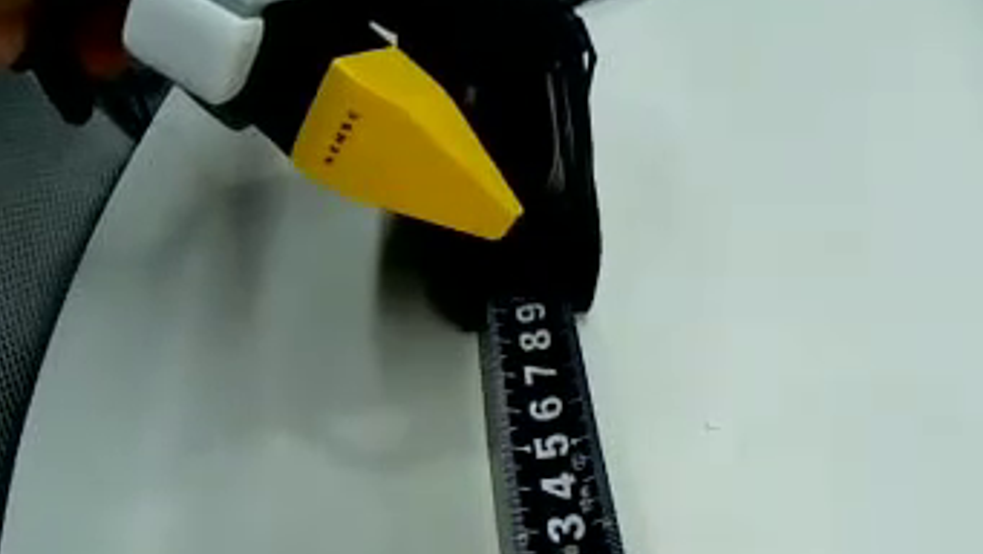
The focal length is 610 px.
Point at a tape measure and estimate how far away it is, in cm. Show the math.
Pixel: (557, 517)
Edges: (496, 497), (603, 474)
Span in the image = sqrt((603 - 496)^2 + (497 - 474)^2) = 109 px
True span: about 2.4 cm
Distance from the camera = focal length * true span / span in the image = 610 * 2.4 / 109 = 13.4 cm
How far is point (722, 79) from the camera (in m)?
0.239
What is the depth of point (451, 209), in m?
0.125
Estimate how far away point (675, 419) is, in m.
0.154
